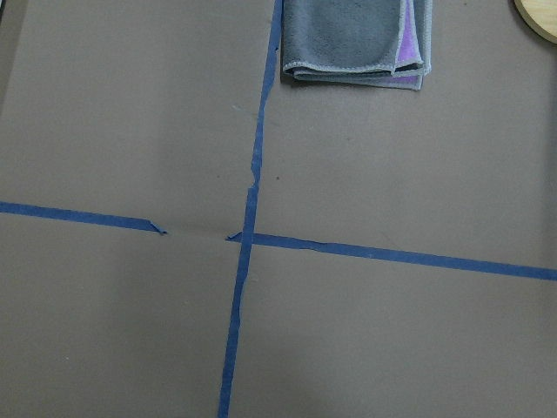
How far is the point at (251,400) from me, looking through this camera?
about 35.5cm
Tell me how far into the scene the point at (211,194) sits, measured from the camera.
about 36.8cm
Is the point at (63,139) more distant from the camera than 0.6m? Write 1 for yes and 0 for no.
0
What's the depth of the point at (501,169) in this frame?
about 36.8cm
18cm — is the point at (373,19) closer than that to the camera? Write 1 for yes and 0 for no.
0
